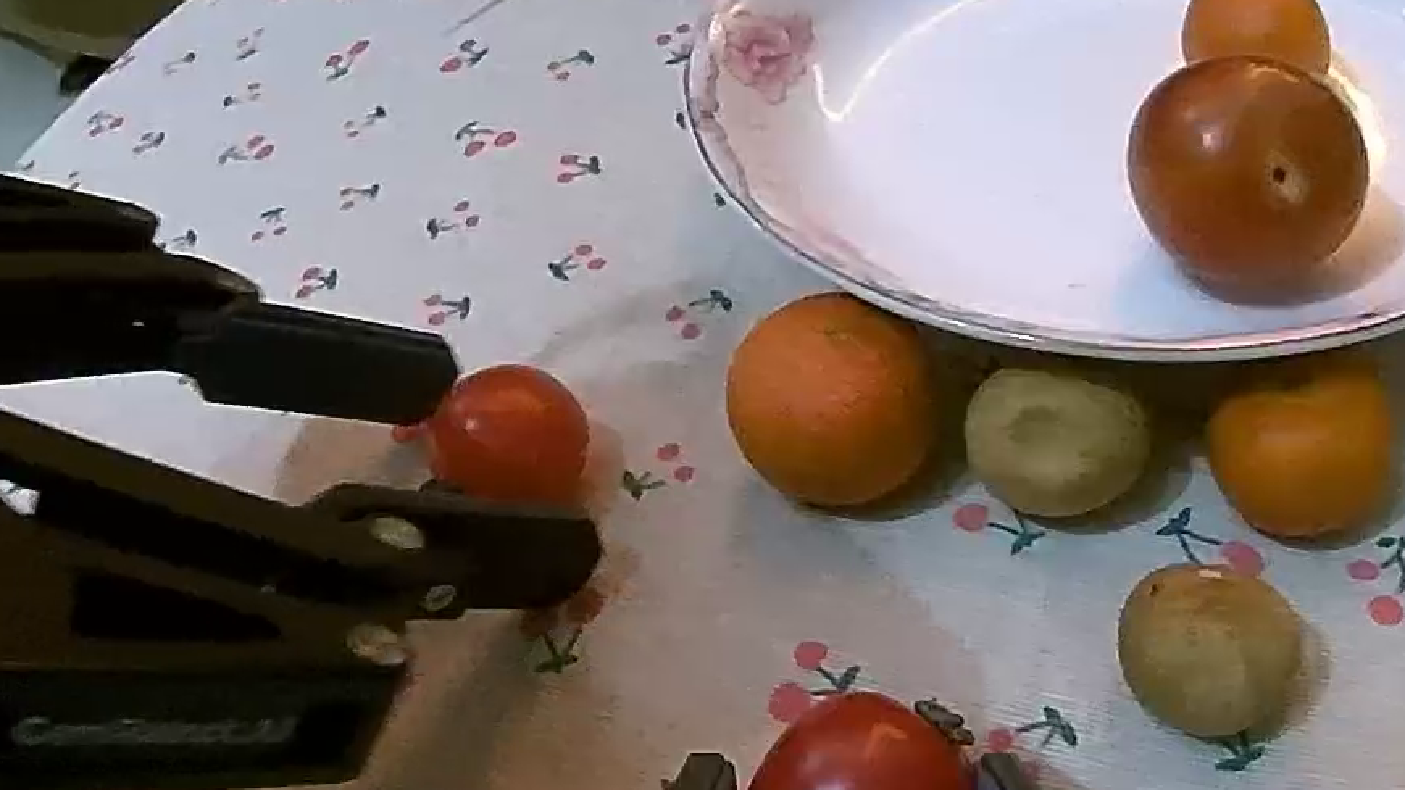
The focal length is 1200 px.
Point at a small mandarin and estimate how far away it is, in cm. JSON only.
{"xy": [1257, 12], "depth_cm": 21.6}
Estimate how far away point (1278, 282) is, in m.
0.19
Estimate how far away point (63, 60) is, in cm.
86.7
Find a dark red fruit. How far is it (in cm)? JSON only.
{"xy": [1247, 174], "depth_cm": 18.2}
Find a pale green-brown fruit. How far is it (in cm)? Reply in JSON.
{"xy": [1055, 436], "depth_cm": 17.9}
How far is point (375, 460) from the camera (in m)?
0.22
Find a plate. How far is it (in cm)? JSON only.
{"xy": [950, 165], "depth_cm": 23.7}
